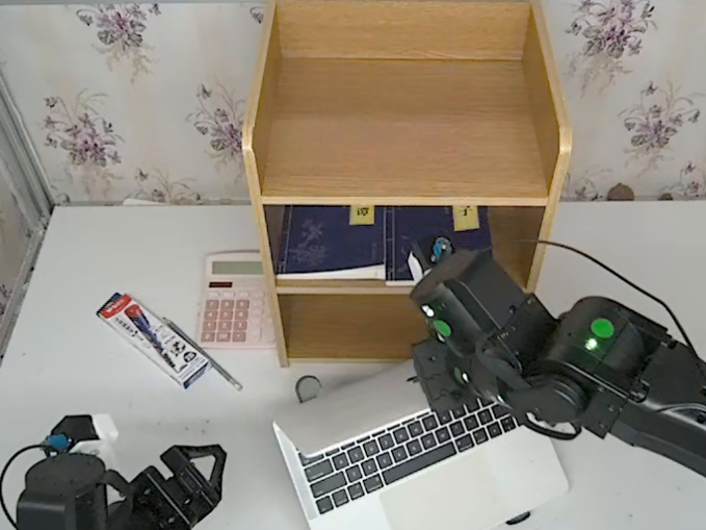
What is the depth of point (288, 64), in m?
0.934
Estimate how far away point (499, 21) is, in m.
0.905
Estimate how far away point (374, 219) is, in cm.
95.9
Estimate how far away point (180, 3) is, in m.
1.020
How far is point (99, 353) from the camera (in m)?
1.071
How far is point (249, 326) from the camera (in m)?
1.063
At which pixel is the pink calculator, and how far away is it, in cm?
(235, 312), 106.7 cm
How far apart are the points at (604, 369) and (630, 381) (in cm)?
1.7
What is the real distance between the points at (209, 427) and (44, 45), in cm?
58.0
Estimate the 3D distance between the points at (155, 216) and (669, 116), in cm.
82.9
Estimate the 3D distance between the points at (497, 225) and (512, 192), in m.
0.140
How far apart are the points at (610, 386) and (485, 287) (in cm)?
10.8
